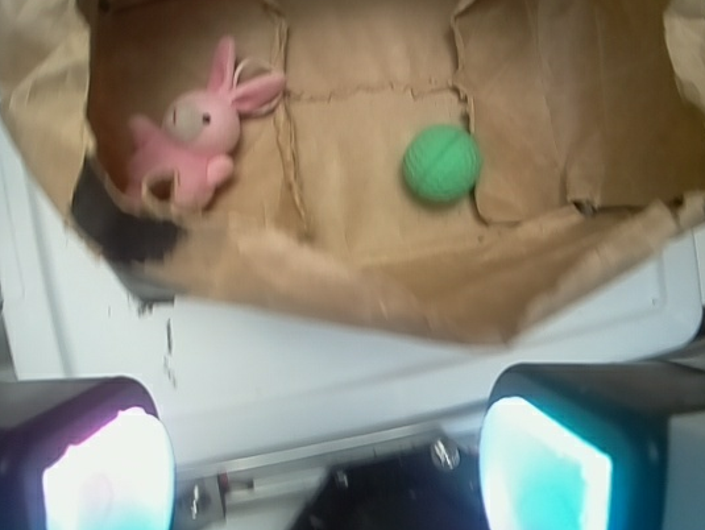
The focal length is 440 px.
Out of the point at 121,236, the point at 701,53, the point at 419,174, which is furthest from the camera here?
the point at 419,174

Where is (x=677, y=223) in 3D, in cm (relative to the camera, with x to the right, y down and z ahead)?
(10.0, -1.3, 13.4)

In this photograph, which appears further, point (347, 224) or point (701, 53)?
point (347, 224)

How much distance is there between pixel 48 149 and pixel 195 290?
2.25 inches

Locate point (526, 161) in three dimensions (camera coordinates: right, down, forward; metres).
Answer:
(0.103, -0.061, 0.261)

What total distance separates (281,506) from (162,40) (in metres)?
0.277

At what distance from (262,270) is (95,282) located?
0.175m

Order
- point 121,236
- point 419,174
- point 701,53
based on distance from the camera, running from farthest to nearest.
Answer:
point 419,174 → point 701,53 → point 121,236

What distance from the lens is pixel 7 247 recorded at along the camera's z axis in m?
0.229

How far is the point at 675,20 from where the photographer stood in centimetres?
15.0

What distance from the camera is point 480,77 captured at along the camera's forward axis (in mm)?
257

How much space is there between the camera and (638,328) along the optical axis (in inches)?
10.94

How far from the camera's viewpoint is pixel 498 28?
0.824 feet

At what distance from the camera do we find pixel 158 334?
0.239 meters

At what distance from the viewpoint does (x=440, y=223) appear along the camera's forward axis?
0.842ft

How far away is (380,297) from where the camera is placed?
0.116 m

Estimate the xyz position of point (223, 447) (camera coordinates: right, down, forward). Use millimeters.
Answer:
(-73, 104, 242)

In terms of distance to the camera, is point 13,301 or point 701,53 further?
point 13,301

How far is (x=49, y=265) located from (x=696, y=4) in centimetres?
32.6

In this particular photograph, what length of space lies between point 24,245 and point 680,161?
0.328 m

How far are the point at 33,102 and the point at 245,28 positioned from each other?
0.158 m

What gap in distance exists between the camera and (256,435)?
9.62 inches
